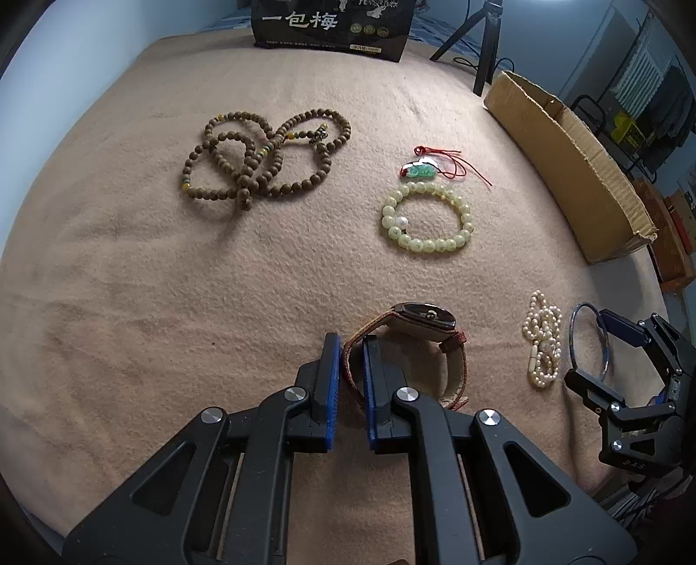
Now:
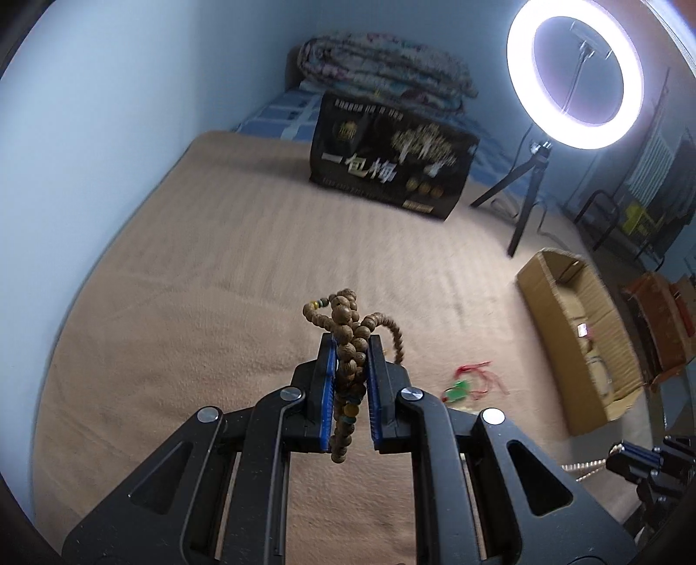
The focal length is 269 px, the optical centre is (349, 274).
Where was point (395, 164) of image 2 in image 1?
[335, 14]
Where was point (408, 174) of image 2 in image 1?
[350, 20]
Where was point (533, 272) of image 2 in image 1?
[500, 88]
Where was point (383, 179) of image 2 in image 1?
[326, 27]
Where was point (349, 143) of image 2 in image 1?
[286, 2]
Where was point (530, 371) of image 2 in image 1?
[516, 175]
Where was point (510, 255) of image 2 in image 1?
[477, 94]
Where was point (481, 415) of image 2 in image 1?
on the gripper
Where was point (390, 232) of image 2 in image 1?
[335, 63]
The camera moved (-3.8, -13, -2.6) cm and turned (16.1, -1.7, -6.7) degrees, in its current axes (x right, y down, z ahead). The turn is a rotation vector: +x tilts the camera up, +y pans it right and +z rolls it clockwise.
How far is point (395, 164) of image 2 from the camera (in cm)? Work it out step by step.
Match in image 1: (335, 14)
Lens distortion: too large to triangulate
Depth by eye ≈ 36.4 cm
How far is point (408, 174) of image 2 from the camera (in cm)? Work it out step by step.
Match in image 1: (350, 20)
Lens distortion: too large to triangulate
Depth by eye ≈ 36.9 cm
